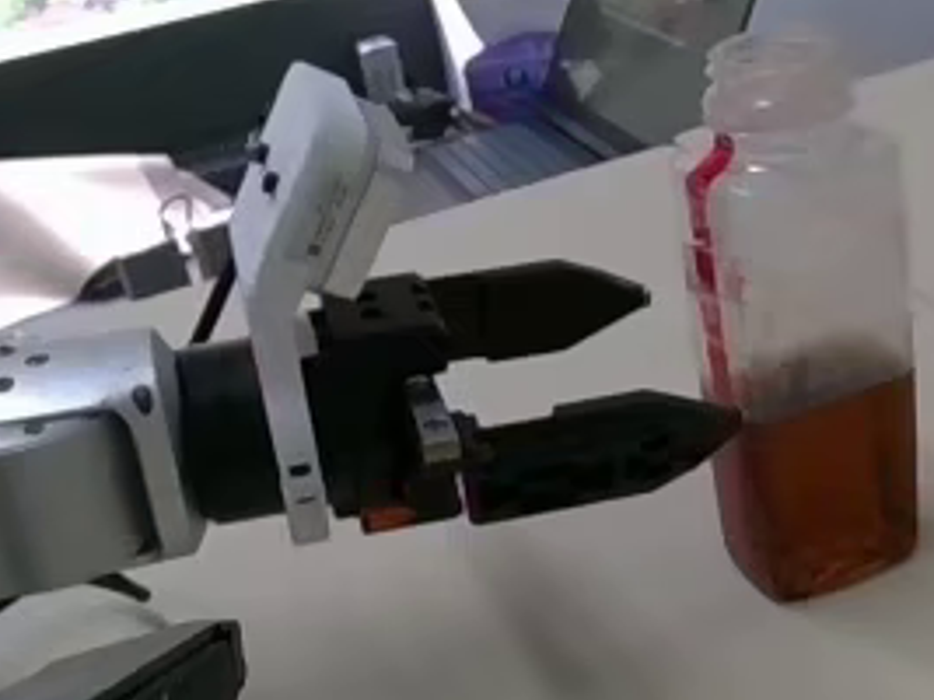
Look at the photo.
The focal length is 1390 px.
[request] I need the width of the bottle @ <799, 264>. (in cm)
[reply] Something like 5.4 centimetres.
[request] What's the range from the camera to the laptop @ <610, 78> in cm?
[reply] Looks like 118.4 centimetres.
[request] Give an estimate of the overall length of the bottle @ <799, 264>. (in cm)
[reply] It measures roughly 15.5 centimetres.
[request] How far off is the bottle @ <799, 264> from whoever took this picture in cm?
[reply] About 34.6 centimetres from the camera.
